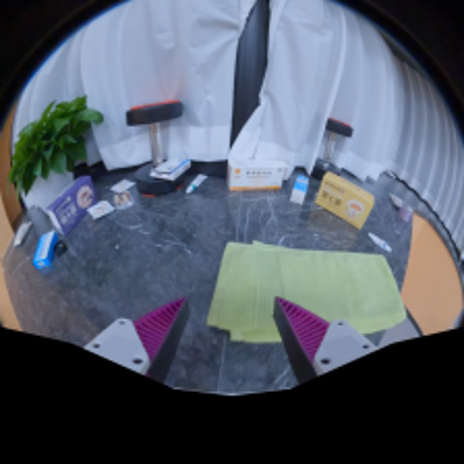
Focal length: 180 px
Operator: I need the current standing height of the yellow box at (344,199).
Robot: It's 3.8 in tall.
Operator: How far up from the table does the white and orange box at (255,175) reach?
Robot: Its top is 3.0 in up.
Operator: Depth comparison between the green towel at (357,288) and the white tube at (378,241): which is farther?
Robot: Farther: the white tube
